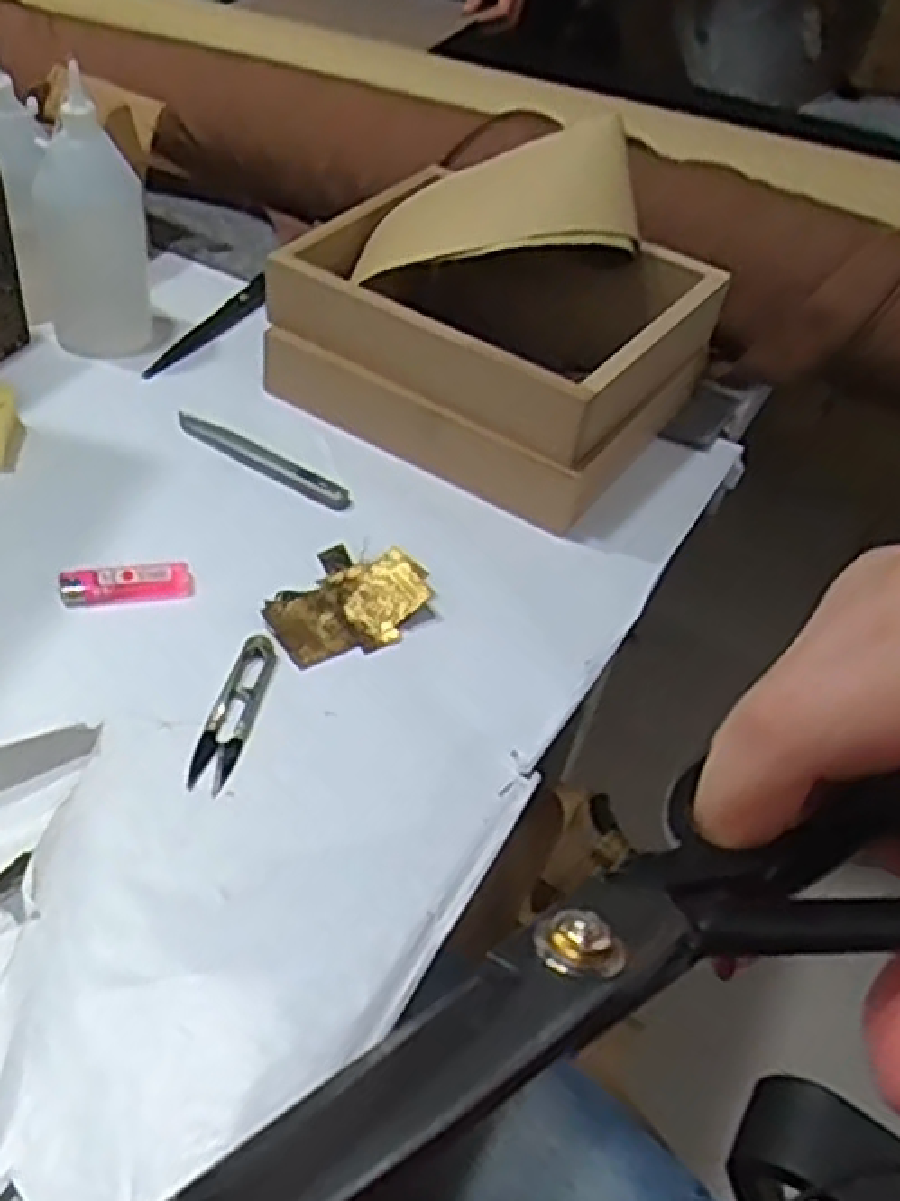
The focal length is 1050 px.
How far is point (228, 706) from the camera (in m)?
0.565
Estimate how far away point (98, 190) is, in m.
0.733
